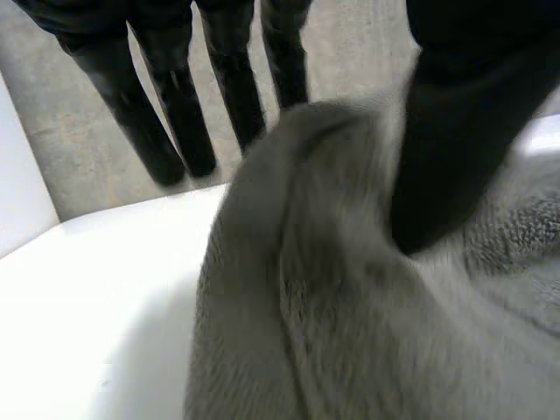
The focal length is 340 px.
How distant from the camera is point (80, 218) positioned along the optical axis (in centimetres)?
53.4

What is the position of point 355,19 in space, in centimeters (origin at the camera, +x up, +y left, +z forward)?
(30.1, -11.6, 53.1)

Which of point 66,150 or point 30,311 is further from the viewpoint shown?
point 66,150

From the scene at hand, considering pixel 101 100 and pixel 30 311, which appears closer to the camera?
pixel 30 311

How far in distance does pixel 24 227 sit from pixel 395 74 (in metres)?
0.597

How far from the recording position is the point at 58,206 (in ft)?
1.787

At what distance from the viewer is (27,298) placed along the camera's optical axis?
27.5cm

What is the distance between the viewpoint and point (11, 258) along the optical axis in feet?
1.298

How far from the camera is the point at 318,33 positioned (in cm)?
52.9

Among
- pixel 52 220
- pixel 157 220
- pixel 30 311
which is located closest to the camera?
pixel 30 311

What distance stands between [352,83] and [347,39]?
0.066m

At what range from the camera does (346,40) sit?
53.7cm

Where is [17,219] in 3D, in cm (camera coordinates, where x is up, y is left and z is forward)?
(-0.8, 35.1, 45.3)

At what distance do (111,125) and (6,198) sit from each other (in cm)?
17.1

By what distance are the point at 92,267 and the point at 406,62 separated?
0.539m

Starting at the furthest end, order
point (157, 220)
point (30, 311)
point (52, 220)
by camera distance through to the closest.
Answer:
1. point (52, 220)
2. point (157, 220)
3. point (30, 311)

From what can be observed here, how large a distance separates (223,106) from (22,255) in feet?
1.099

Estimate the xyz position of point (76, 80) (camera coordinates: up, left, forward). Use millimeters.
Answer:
(197, 302, 504)

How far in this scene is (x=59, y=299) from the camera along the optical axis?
26.2 cm

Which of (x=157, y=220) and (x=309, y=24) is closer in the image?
(x=157, y=220)

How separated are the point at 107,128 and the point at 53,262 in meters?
0.256

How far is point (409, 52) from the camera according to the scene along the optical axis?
0.555 meters

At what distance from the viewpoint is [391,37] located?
54.4cm
